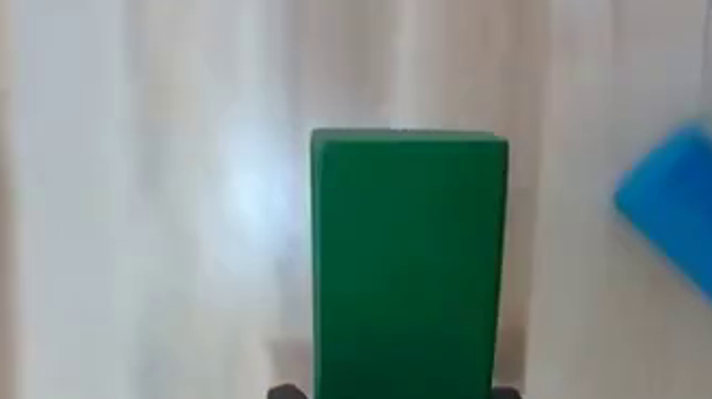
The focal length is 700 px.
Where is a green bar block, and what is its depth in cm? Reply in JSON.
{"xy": [411, 188], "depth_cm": 8.5}
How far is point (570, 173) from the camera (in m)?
0.207
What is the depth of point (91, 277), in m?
0.236
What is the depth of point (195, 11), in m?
0.216
